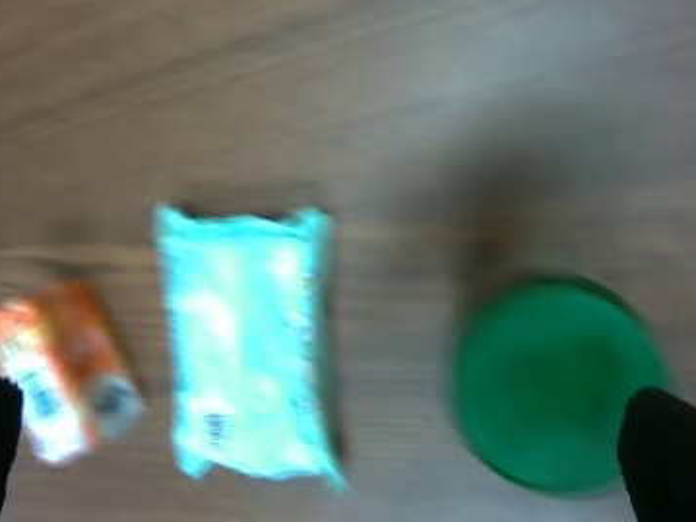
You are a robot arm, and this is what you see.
**Question:** Please find the distance between the teal wipes packet seen at (x=243, y=262) and the gripper's fingertips.
**Answer:** 18.3 centimeters

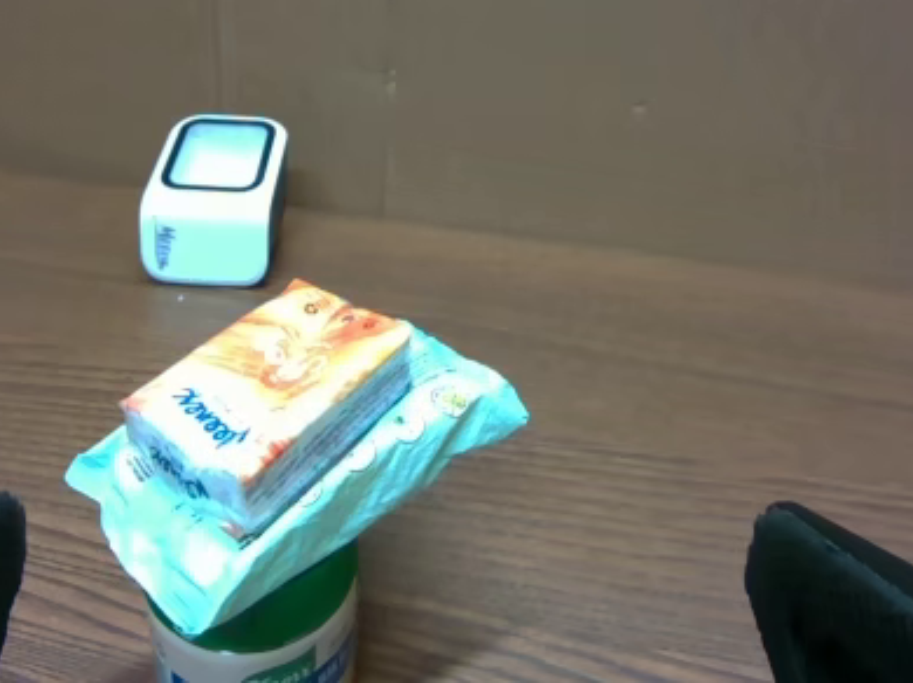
**Question:** Please find the distance between the snack packet seen at (x=204, y=569) and the gripper's fingertips.
**Answer:** 11.8 centimeters

